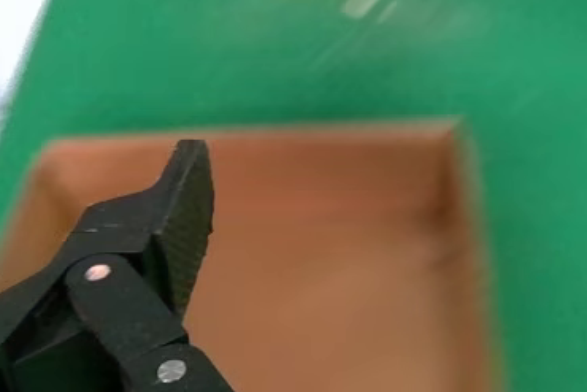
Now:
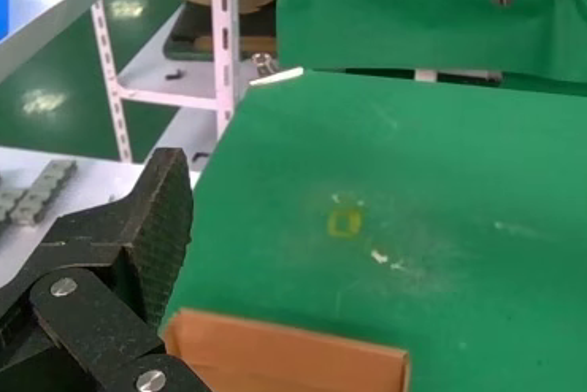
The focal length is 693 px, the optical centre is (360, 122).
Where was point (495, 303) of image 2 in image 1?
[552, 31]
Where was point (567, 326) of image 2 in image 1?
out of view
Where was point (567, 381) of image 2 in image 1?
out of view
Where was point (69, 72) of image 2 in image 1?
out of view
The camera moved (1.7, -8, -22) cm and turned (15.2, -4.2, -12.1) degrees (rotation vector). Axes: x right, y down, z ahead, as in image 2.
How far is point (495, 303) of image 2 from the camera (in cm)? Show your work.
In image 1: (552, 31)
Lens distortion: small
Without the rotation = (552, 31) rotated by (-15.2, 4.2, 12.1) degrees = (605, 264)
Shift in x = 605 − 495 = 110 px
Pixels from centre = 605 − 360 = 245 px
Depth = (focal length × move right − pixels from centre × move ahead) / shift = (693 × 1.7 − 245 × (-22)) / 110 = (1178.1 − (-5390)) / 110 = 6568.1 / 110 = 59.7 cm
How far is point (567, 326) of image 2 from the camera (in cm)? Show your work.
In image 1: out of view, so can't triangulate
Depth ≈ 58.0 cm
